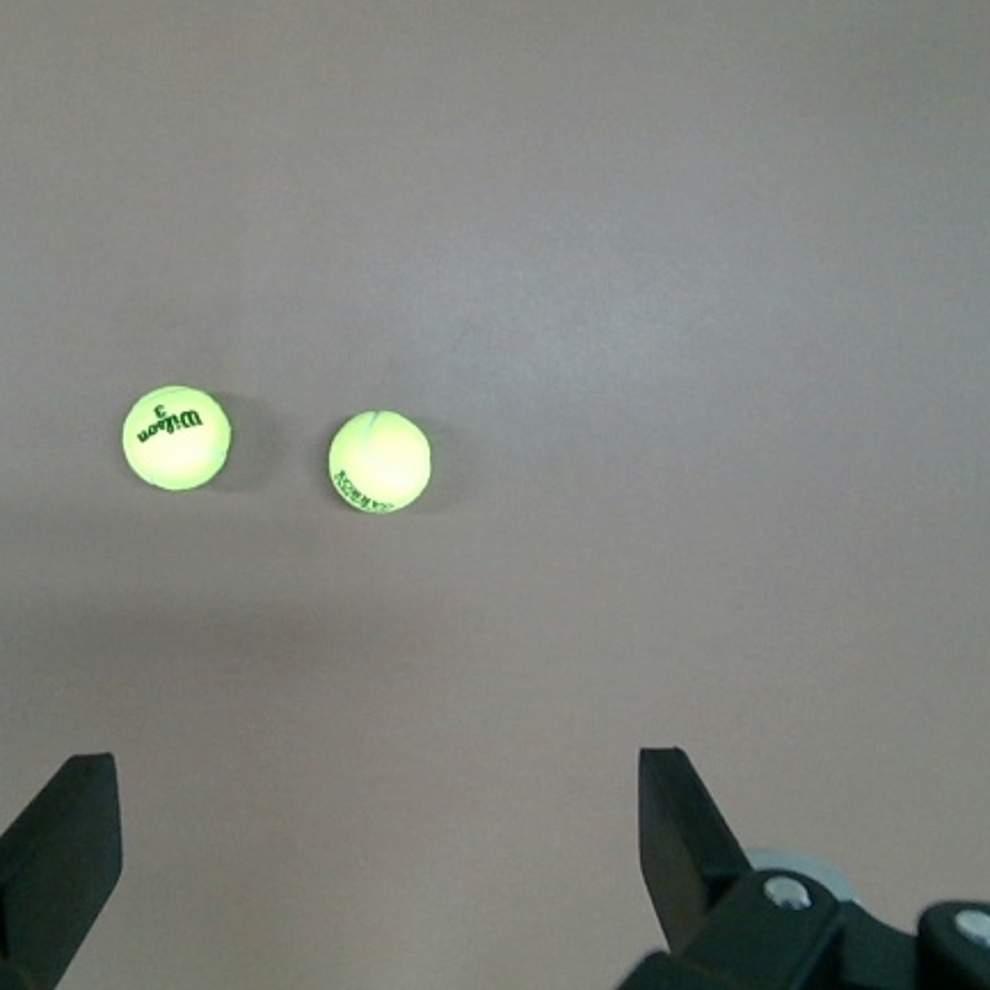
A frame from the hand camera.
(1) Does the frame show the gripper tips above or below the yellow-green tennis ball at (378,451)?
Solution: below
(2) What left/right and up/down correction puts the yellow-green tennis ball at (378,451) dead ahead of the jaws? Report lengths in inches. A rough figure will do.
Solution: 1 in left, then 0 in up
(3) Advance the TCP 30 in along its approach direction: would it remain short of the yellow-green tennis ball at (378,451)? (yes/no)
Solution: no
